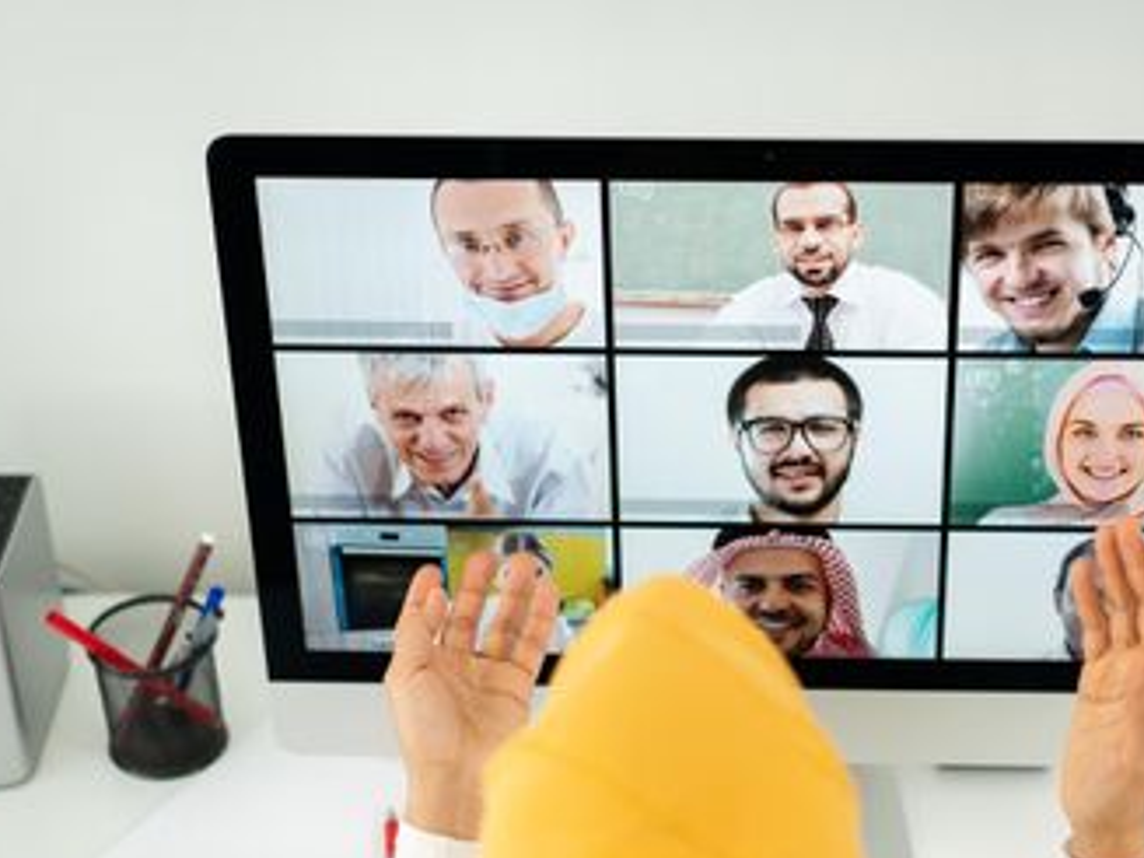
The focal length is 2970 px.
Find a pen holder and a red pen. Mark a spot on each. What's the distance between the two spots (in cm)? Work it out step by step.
Pen holder: pixel (166, 691), depth ≈ 179.7 cm
Red pen: pixel (127, 667), depth ≈ 178.0 cm
Gap in the image plane ≈ 2.5 cm
Depth gap = 179.7 − 178.0 = 1.7 cm
Total distance = √(gap in the image plane² + depth gap²) = √(2.5² + 1.7²) = 3.0 cm
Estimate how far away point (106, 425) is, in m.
1.953
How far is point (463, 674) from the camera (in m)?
1.566
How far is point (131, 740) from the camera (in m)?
1.812
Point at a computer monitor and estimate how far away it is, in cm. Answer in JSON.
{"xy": [778, 400], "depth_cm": 158.9}
